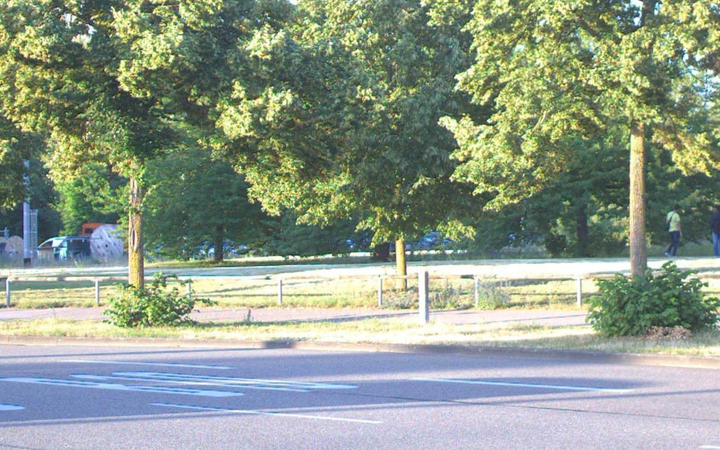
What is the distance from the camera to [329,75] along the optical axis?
34.4 metres

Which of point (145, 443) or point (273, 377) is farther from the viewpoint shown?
point (273, 377)

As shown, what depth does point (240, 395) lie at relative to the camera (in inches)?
776

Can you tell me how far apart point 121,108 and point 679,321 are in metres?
11.7

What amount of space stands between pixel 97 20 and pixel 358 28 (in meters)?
7.31

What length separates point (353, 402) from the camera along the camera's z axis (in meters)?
18.8

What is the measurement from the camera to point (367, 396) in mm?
19618

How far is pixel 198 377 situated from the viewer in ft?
73.8

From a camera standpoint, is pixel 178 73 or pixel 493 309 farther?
pixel 493 309

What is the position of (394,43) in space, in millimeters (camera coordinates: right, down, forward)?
(718, -3683, 40277)

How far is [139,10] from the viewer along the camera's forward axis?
110 ft

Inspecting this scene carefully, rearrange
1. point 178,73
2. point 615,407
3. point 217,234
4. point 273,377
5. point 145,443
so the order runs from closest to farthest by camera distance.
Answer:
point 145,443 → point 615,407 → point 273,377 → point 178,73 → point 217,234

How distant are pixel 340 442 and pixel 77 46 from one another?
1889 cm

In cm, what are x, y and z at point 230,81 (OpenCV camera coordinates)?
(-224, -246, 3401)

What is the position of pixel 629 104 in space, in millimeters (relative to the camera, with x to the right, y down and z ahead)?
(3685, -1641, 26983)

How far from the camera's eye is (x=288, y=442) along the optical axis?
14838 mm

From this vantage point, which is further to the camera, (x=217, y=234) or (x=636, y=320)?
(x=217, y=234)

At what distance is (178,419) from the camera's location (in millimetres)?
16677

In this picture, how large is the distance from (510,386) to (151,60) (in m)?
13.3

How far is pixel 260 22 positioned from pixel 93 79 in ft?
10.1

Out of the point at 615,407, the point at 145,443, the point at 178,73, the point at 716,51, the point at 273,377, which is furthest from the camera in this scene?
the point at 178,73

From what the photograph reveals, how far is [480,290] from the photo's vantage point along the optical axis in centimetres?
4186

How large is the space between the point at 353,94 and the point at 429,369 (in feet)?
37.5
